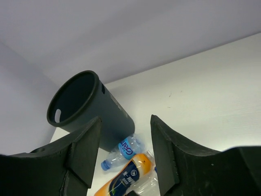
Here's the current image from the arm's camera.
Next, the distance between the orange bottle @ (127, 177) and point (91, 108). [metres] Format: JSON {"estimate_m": 0.212}
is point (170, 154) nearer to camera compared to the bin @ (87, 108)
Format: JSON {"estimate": true}
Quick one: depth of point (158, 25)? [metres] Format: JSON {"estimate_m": 0.609}
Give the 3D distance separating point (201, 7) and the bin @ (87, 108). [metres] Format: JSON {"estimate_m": 0.496}
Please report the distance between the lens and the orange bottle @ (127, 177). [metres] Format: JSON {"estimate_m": 0.436}
